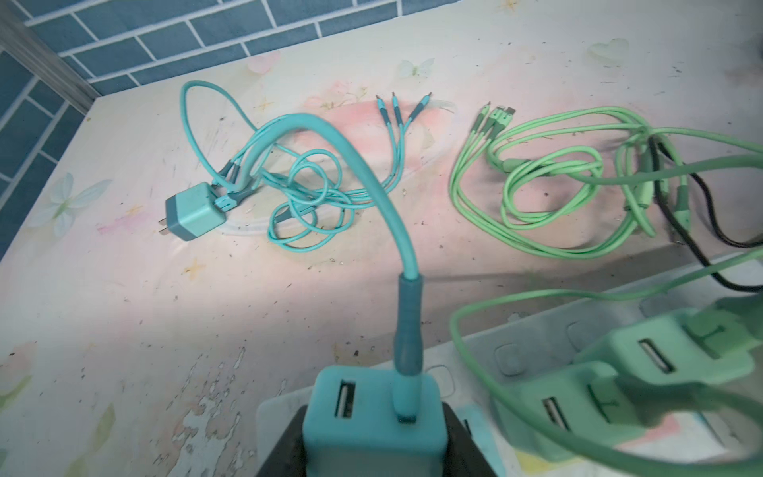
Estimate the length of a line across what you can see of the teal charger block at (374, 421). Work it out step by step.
Real span: about 4.0 cm
Edge pixels: (303, 421), (444, 421)
Span in pixels = 444 - 303 = 141 px
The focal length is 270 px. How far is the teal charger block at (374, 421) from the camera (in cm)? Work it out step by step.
Depth = focal length * real span / span in pixels = 270 * 4.0 / 141 = 7.7 cm
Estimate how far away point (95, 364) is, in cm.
24.2
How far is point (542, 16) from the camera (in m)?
0.310
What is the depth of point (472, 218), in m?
0.221
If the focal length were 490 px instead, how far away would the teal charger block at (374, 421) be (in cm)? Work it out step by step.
Depth = focal length * real span / span in pixels = 490 * 4.0 / 141 = 13.9 cm
